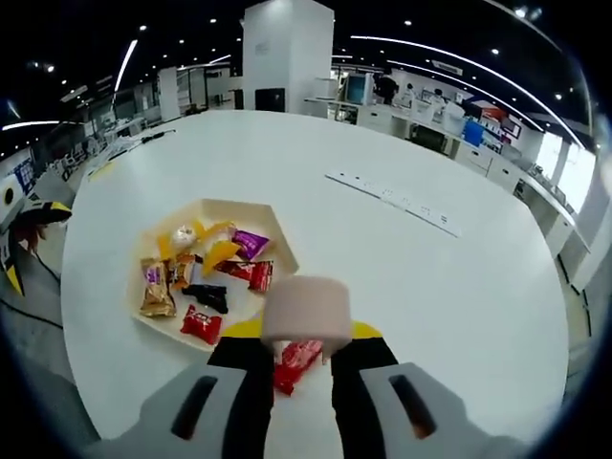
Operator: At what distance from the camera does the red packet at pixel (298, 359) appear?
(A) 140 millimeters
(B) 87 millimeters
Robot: A
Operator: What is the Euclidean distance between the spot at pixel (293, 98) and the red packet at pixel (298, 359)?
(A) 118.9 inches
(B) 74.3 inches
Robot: A
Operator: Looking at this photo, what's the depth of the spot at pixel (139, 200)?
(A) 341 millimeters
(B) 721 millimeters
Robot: A
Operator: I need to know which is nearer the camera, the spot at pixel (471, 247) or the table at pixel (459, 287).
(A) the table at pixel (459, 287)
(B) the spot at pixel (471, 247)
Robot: A
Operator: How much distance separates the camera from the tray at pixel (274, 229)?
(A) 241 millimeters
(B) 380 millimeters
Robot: A
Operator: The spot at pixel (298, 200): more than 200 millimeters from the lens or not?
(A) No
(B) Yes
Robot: B
